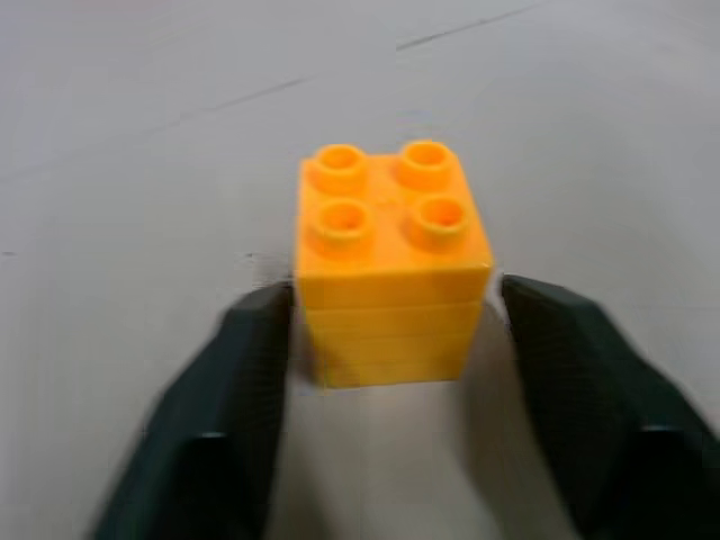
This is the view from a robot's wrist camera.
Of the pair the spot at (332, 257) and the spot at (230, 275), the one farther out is the spot at (230, 275).
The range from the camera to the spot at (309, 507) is 78 mm.
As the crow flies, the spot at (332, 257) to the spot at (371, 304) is 11 mm.
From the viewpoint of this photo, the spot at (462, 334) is 85 mm away.
